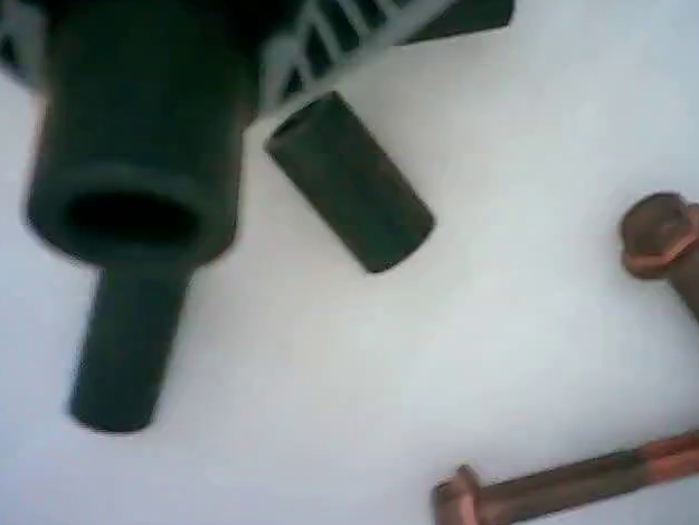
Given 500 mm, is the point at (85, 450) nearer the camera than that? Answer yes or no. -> yes
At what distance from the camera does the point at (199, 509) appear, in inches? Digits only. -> 8.6
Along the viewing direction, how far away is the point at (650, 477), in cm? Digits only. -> 19.7
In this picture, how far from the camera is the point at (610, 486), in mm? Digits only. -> 197
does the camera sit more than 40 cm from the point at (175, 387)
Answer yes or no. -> no
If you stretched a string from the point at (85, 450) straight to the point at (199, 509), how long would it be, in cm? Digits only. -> 5.9
